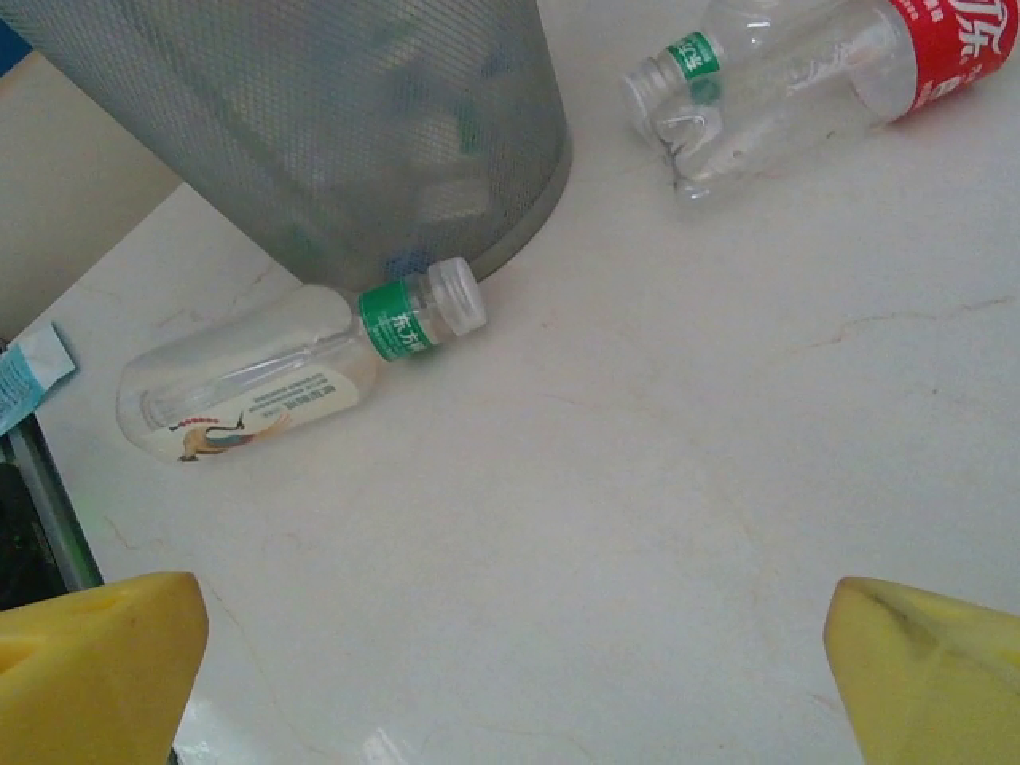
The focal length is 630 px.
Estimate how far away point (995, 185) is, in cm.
28.9
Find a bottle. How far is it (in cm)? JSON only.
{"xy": [298, 359], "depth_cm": 32.6}
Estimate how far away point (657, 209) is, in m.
0.35
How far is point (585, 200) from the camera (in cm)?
37.8
